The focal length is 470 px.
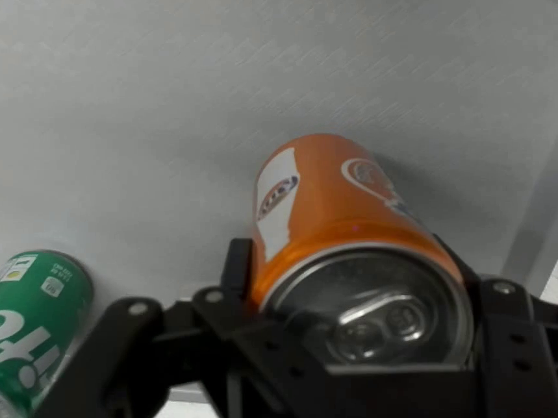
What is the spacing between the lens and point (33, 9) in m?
0.225

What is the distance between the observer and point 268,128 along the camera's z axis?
0.258m

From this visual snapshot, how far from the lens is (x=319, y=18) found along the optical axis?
0.770ft

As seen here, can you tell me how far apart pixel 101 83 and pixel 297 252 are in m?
0.172

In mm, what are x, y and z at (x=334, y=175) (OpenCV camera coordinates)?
(18, -11, 158)

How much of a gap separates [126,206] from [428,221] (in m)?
0.180

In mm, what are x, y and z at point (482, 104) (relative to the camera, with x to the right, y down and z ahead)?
(107, -55, 258)

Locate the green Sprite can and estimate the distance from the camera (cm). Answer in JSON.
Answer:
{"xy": [15, 334], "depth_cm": 22.3}

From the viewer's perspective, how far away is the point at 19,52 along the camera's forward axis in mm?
233

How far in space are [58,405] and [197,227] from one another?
8.00 inches

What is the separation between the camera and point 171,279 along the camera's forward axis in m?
0.301

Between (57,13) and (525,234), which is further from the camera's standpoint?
(525,234)

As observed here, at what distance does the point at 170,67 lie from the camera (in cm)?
24.1

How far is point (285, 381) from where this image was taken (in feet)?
0.275

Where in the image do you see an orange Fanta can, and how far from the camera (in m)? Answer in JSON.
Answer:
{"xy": [326, 191], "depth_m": 0.148}

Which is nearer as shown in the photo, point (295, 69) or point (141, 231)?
point (295, 69)

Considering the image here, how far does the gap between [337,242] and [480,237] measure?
20.4 centimetres

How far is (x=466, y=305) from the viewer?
0.128m

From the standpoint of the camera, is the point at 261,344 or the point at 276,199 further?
the point at 276,199
